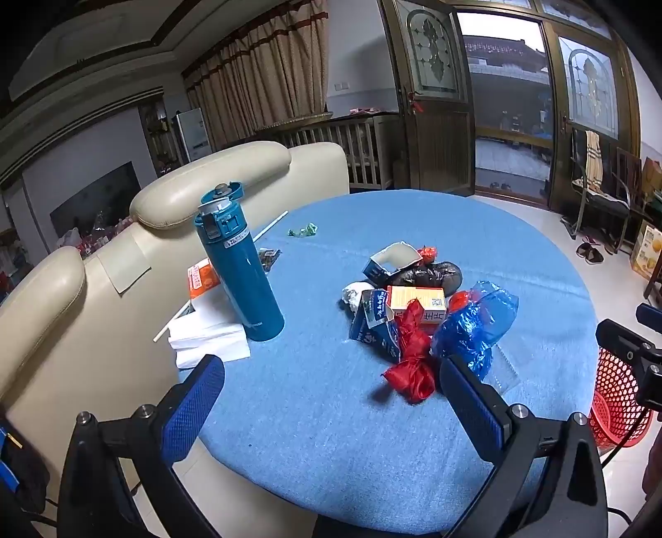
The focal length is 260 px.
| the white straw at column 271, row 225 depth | 73 centimeters. |
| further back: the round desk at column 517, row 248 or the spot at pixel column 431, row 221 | The spot at pixel column 431, row 221. |
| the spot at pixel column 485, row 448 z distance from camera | 6 centimeters. |
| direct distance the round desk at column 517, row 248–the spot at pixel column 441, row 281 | 28 centimeters. |
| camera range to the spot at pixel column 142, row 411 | 6 centimeters. |
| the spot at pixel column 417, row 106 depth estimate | 150 centimeters. |
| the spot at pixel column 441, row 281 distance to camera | 36 centimeters. |
